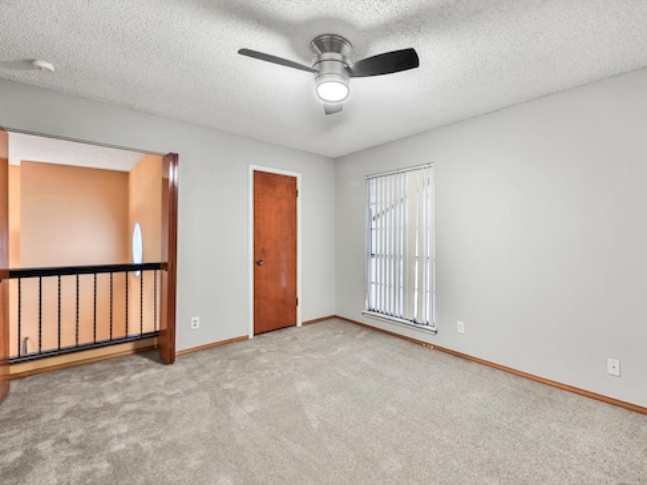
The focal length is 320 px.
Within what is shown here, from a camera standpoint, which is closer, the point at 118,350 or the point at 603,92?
the point at 603,92

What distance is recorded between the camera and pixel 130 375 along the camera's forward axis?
3.16 m

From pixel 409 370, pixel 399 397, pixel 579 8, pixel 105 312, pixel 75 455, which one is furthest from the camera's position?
pixel 105 312

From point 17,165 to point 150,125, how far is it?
13.5 ft

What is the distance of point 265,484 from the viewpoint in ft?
5.52

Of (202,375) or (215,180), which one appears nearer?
(202,375)

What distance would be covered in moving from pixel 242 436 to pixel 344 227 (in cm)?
325

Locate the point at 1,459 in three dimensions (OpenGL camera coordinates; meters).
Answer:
(-1.79, -1.23, -2.02)

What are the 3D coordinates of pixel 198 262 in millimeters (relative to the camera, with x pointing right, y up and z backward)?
(-1375, -231, -3834)

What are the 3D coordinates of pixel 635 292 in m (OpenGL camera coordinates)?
(2.33, -0.38, -2.15)

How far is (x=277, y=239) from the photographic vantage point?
448cm

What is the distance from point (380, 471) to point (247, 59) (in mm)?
2735

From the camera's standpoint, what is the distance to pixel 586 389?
2.37 meters

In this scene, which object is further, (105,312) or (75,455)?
(105,312)

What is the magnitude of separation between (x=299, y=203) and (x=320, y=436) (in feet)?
10.5

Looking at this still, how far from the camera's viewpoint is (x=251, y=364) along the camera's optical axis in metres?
3.30

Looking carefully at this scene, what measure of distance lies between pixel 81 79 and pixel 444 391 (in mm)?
3888

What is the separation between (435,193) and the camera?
3558 mm

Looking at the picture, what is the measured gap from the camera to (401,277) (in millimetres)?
4016

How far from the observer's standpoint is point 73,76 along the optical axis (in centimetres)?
281

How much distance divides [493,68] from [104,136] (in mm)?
3476

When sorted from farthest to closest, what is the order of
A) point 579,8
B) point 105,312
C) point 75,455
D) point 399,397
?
point 105,312 > point 399,397 > point 75,455 > point 579,8

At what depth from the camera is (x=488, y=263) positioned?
3.07 meters
